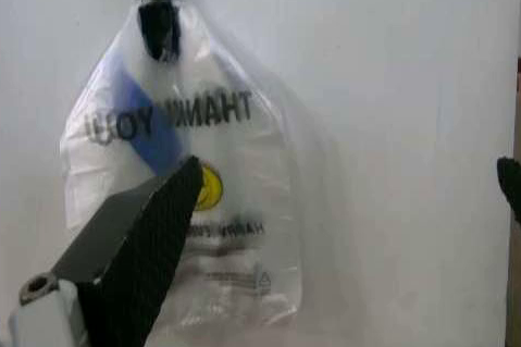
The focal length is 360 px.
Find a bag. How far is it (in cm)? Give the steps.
Pixel: (165, 98)
Opposite edges: (61, 142), (284, 122)
Apparent span = sqrt((284 - 61)^2 + (142 - 122)^2) = 224 px
Real span: about 30.0 cm
Distance = focal length * real span / apparent span = 360 * 30.0 / 224 = 48.2 cm
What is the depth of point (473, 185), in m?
0.552
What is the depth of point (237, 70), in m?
0.483
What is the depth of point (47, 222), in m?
0.551
